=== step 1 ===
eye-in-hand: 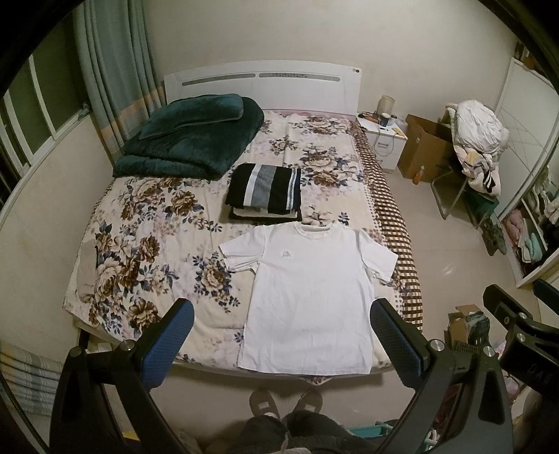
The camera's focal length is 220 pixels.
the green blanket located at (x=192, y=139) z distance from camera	48.6 inches
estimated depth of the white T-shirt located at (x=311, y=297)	31.4 inches
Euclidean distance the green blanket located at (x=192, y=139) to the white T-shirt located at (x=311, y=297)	46.5 inches
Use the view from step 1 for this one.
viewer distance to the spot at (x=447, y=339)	41.9 inches
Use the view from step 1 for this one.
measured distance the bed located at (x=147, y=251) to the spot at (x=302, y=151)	44.8 inches
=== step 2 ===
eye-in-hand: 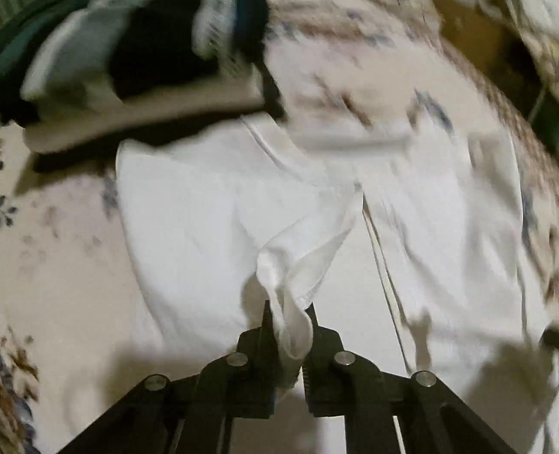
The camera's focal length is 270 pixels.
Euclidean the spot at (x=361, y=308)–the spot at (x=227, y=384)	5.3 inches
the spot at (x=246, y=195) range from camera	6.5 inches
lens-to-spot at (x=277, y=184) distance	6.9 inches
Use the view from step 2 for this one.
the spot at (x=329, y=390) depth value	2.5 inches
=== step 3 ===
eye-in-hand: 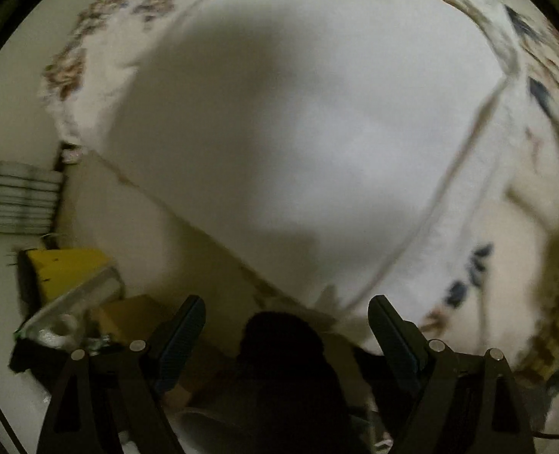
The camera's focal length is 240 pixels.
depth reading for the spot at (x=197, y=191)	10.0 inches
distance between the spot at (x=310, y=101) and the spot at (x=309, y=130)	1.3 inches
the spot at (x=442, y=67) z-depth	6.7 inches
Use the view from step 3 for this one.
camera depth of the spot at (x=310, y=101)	8.2 inches
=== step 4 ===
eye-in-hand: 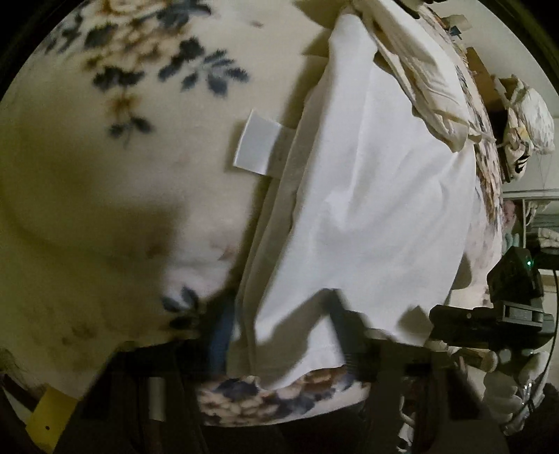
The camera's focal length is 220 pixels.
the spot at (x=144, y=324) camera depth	4.1 inches
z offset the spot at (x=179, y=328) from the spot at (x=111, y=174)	1.0 inches
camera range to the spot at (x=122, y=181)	3.6 inches
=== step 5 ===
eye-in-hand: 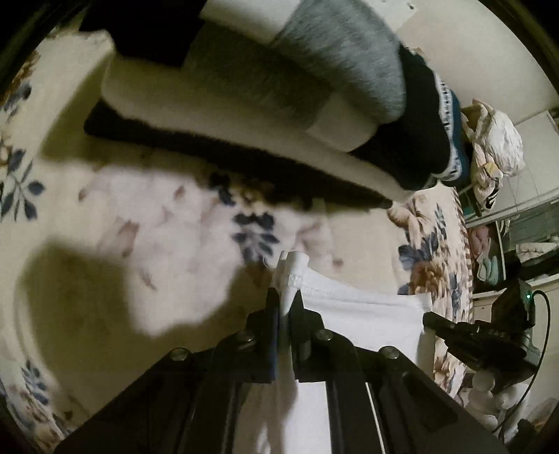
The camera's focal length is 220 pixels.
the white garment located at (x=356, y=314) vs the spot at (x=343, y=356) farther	The white garment located at (x=356, y=314)
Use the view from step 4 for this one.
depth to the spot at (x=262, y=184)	4.7 inches
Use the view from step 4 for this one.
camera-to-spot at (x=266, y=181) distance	4.7 inches
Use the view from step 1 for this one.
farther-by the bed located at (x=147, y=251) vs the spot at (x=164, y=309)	5.6 inches
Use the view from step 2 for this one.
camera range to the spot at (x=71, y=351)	5.9 inches
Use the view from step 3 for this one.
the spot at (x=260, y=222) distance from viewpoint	9.1 inches
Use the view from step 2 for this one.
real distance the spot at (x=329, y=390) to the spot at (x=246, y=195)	4.9 inches
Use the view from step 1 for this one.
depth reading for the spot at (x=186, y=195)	44.6 inches
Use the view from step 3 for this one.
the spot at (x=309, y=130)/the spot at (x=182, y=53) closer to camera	The spot at (x=309, y=130)
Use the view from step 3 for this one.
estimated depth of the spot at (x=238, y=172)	9.4 inches
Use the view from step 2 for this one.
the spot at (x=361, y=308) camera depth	6.9 inches
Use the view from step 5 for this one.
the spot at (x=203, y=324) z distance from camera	5.0 inches
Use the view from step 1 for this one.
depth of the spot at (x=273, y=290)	32.3 inches
